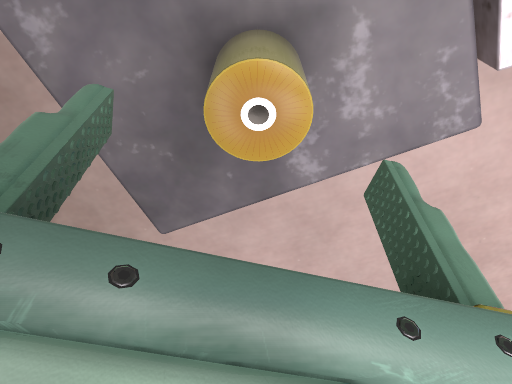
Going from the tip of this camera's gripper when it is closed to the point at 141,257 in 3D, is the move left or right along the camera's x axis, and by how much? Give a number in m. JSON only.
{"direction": "left", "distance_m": 0.017}

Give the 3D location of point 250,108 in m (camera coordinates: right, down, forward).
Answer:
(-0.003, -0.049, 0.214)

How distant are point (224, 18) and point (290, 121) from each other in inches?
3.33

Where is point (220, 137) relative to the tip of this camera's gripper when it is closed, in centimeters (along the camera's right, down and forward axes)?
(-1.8, -1.2, 5.5)

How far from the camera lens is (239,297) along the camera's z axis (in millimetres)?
61

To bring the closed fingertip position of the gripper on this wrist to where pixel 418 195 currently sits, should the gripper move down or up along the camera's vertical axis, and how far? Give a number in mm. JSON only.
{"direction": "down", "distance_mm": 20}

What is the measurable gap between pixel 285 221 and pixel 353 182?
4.77 inches

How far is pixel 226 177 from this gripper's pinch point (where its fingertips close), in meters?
0.15

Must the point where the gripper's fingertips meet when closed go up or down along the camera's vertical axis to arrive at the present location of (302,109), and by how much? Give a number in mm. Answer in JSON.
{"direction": "up", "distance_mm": 26}

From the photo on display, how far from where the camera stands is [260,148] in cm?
21.1

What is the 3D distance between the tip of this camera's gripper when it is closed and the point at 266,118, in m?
0.06

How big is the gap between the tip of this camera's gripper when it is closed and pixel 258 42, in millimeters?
85

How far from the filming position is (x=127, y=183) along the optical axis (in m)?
0.30

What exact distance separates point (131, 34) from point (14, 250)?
0.21 m

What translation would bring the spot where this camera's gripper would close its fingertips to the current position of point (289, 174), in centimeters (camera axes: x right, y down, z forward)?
(3.0, 0.5, 14.6)

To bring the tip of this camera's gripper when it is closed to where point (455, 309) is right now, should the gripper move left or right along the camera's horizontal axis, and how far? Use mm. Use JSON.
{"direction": "right", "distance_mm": 42}

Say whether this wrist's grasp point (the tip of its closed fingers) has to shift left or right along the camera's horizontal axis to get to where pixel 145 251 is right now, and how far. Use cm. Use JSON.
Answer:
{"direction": "left", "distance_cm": 1.7}

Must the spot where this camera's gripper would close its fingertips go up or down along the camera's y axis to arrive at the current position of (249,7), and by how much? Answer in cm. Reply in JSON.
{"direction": "up", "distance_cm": 9.5}

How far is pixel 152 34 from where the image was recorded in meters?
0.23

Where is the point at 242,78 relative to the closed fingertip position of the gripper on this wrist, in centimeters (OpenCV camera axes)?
(-0.5, -3.9, 3.5)
